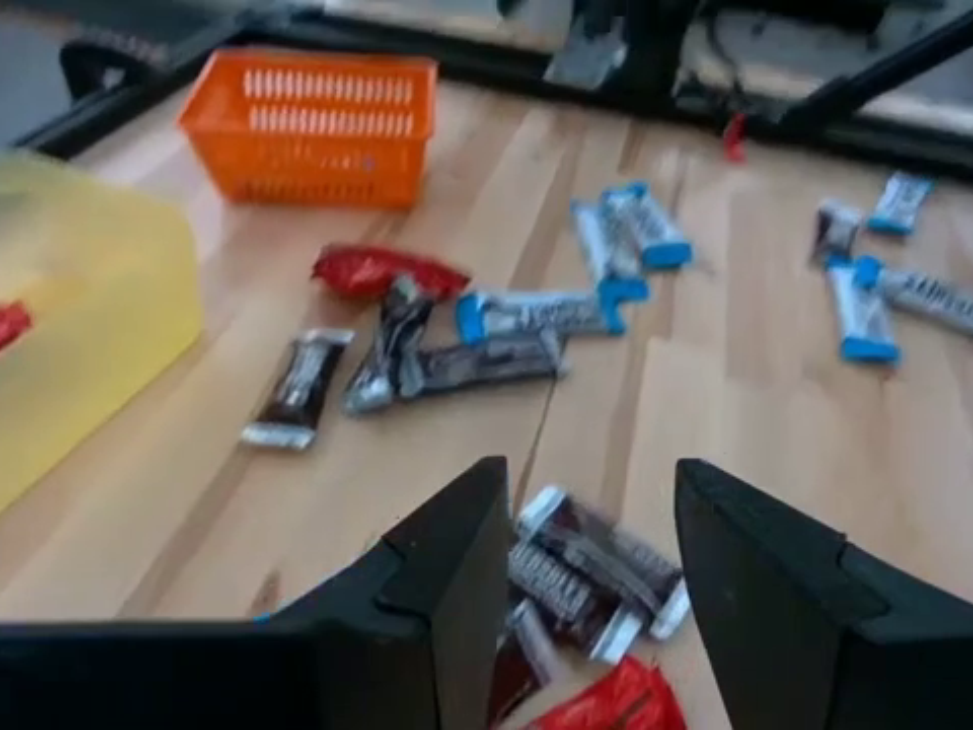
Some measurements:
**Question:** Check: the yellow tray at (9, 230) lies to the left of the end effector?
1: Yes 2: No
**Answer:** 1

**Question:** Relative to the hand, does the dark brown candy bar at (621, 564) fall on the left or right?
1: right 2: left
**Answer:** 1

**Question:** How much distance separates the camera from the dark brown candy bar at (621, 564)?
1: 16.5 cm 2: 26.1 cm 3: 10.4 cm 4: 41.4 cm
**Answer:** 2

